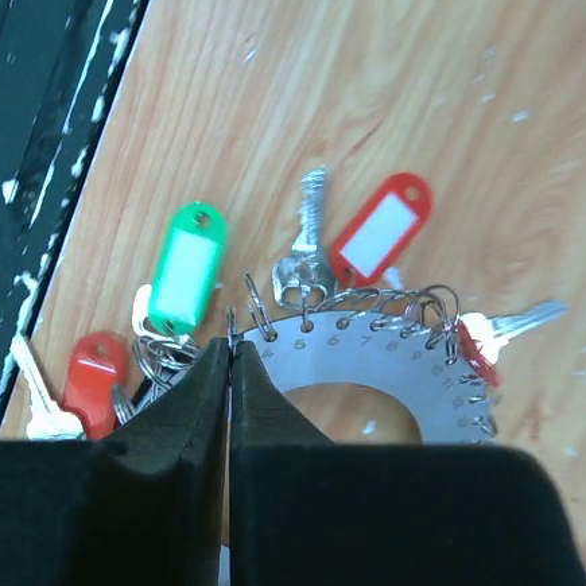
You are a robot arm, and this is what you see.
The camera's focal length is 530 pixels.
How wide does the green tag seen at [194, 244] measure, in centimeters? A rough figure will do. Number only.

2

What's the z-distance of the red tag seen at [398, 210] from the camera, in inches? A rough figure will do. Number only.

8

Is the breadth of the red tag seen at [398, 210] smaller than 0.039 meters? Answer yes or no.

yes

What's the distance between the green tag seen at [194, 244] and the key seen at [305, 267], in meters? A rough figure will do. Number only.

0.04

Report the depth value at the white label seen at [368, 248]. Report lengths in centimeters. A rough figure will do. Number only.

20

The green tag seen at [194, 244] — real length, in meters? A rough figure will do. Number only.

0.05

